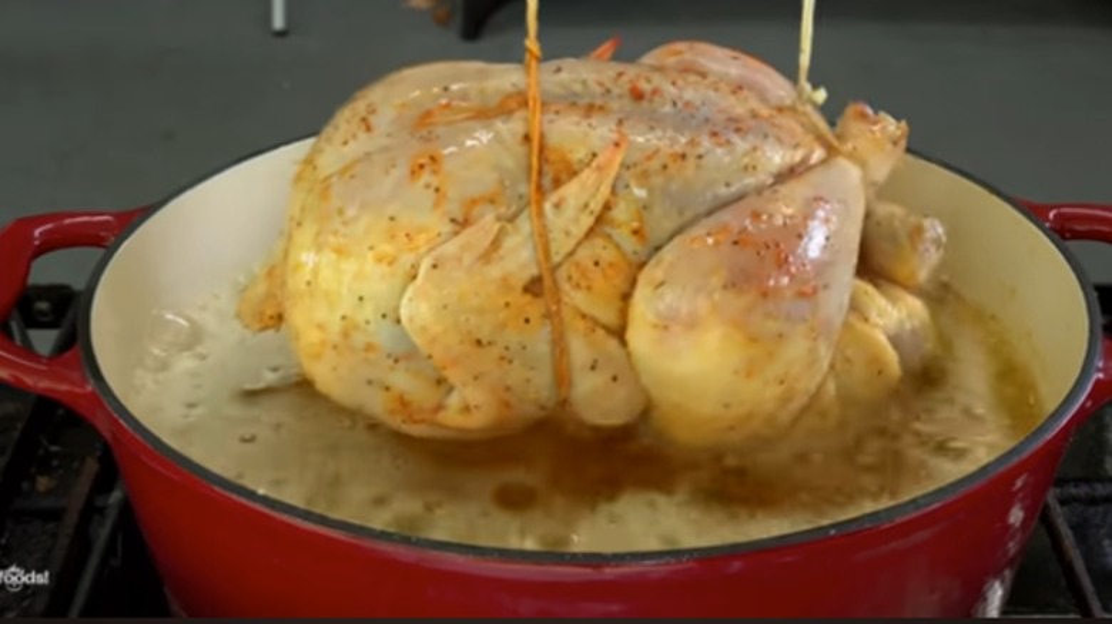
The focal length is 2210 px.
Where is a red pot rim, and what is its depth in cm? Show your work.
Location: (583, 556)
Endpoints: (113, 413), (1061, 428)
Apparent span = sqrt((1061 - 113)^2 + (428 - 413)^2) = 948 px
Physical span: about 31.5 cm
Distance from the camera = focal length * physical span / apparent span = 2210 * 31.5 / 948 = 73.4 cm
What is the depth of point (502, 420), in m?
0.837
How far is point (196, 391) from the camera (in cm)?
90.5
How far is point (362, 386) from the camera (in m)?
0.835
